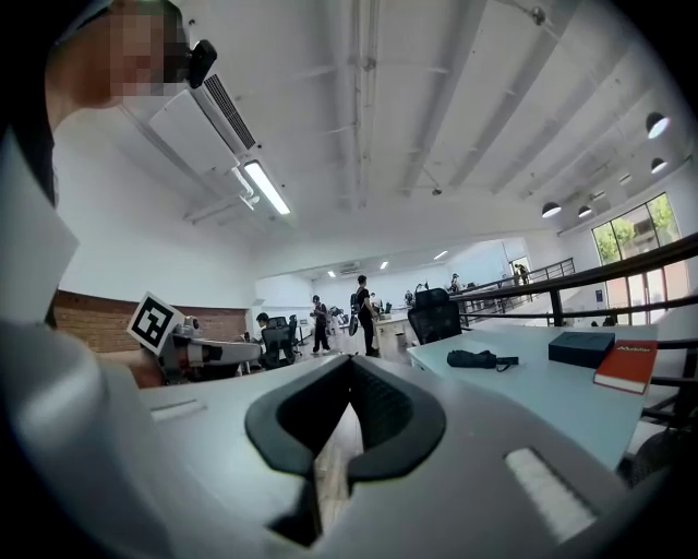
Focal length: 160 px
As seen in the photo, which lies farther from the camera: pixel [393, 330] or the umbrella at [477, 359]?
pixel [393, 330]
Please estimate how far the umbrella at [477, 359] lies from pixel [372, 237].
11.0 feet
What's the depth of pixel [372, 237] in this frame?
12.1 feet
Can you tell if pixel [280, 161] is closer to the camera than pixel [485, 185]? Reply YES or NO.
YES
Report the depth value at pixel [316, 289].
18.2 feet
